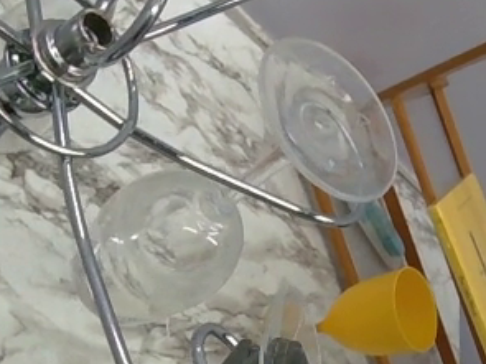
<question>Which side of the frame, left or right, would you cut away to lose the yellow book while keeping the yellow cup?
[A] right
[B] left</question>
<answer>[A] right</answer>
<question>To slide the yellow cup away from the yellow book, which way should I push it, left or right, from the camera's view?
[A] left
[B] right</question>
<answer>[A] left</answer>
